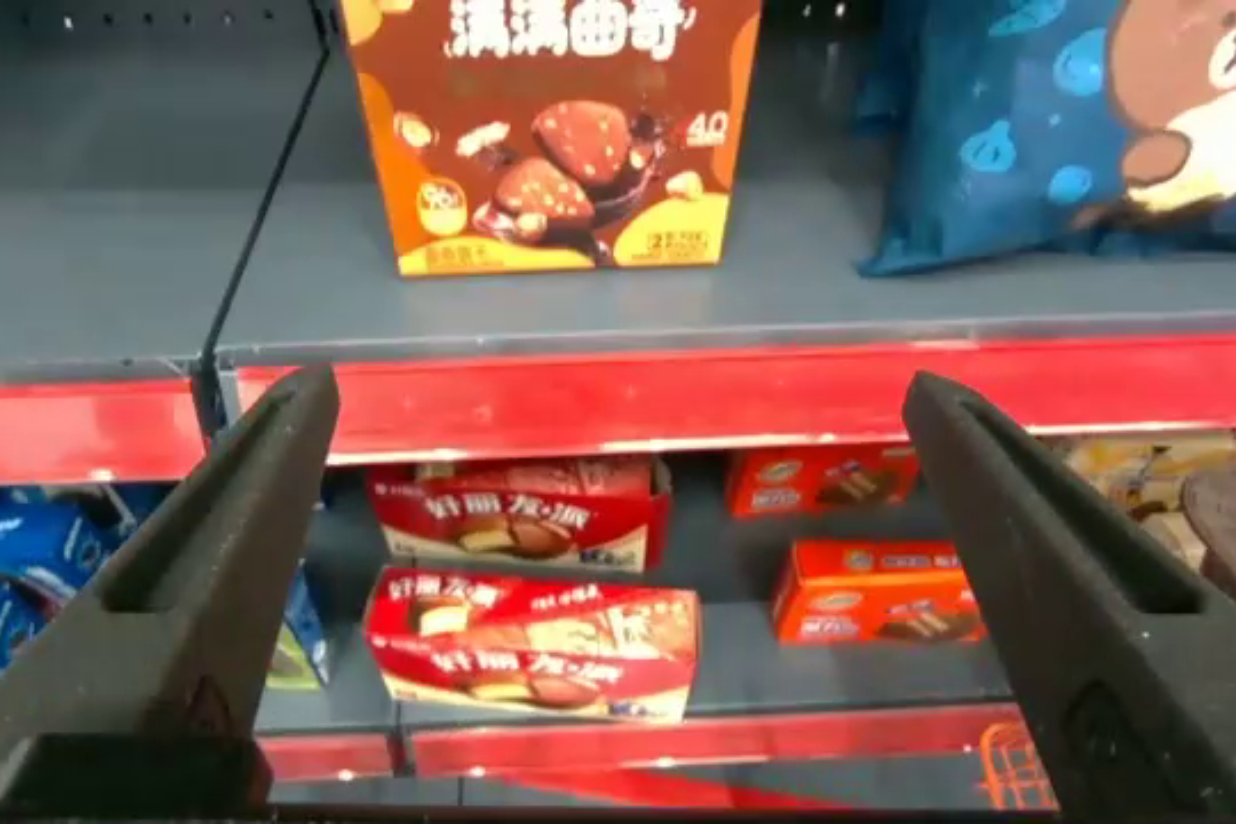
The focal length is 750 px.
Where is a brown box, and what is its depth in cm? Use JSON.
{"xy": [557, 127], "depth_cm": 26.6}
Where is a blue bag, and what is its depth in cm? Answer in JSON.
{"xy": [1092, 127], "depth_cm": 26.9}
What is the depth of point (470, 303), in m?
0.309
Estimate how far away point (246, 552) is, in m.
0.086
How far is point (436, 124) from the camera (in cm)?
26.5
